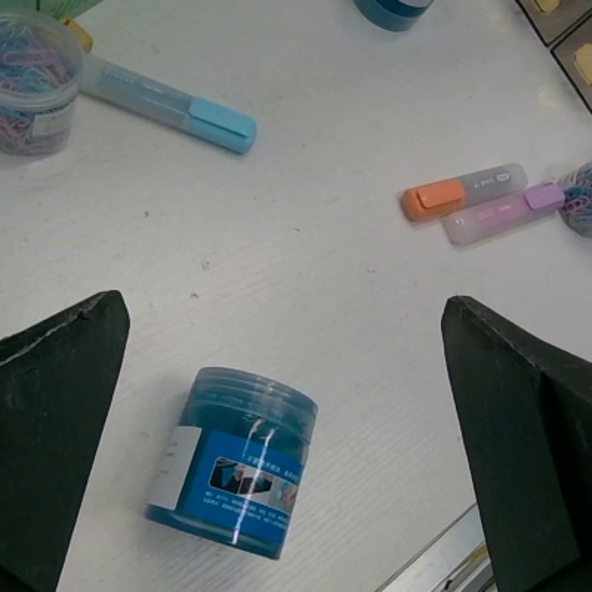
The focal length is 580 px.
A gripper closing on the blue jar at pixel (x=236, y=452) needs an opening of about 2.4 in.
Comparing the blue jar at pixel (x=236, y=452) with the orange highlighter at pixel (x=440, y=199), the nearer to the camera is the blue jar.
